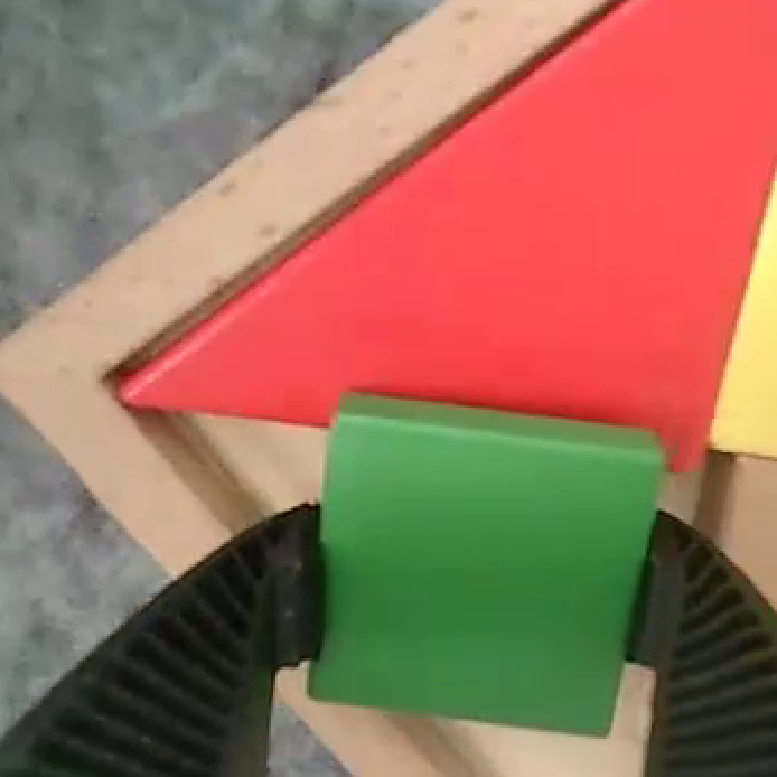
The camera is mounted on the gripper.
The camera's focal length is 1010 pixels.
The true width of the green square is 1.4 inches.
